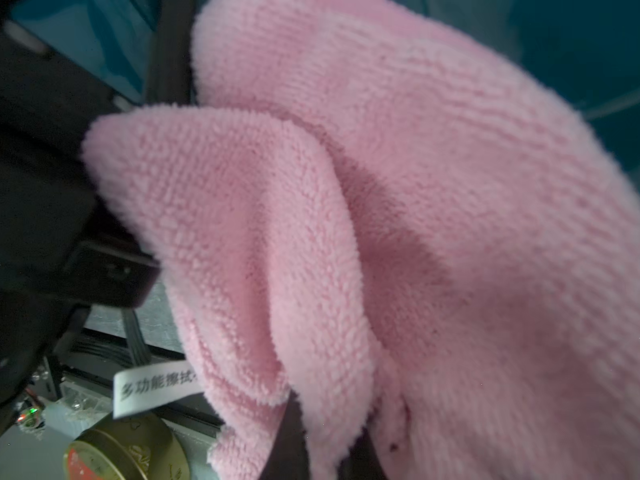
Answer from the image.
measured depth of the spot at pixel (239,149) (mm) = 64
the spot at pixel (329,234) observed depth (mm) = 64
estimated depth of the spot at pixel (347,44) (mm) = 60
